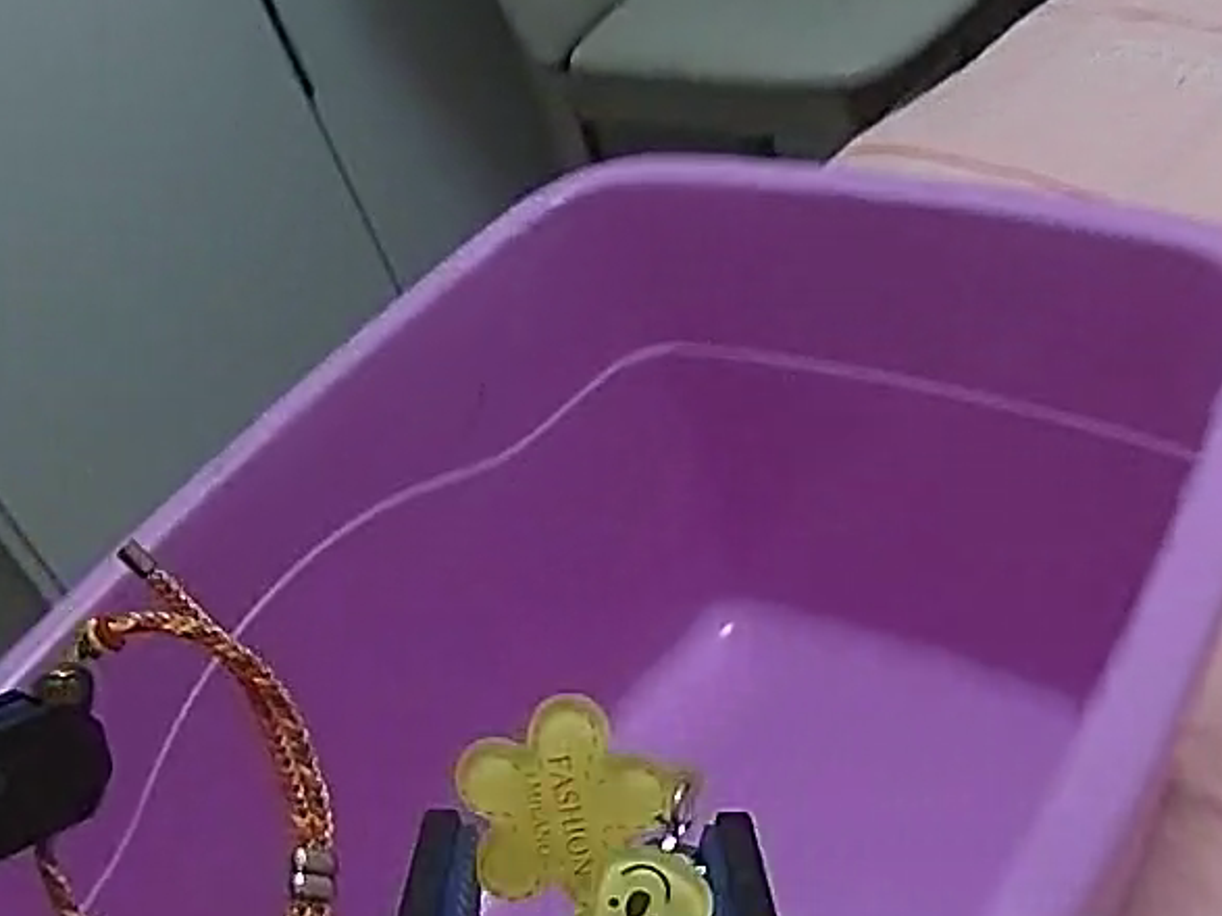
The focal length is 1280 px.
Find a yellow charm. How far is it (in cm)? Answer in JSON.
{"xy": [556, 804], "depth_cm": 11.8}
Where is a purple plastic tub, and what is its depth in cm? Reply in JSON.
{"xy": [869, 486], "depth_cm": 42.6}
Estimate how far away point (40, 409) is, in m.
1.241
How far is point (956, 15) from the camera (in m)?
0.989
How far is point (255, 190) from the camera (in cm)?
129.5
